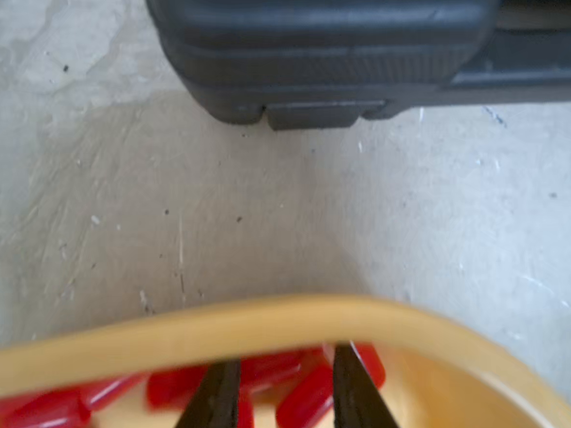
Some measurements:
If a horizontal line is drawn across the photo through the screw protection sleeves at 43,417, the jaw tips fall above it.
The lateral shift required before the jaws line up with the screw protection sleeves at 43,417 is 70 mm to the left.
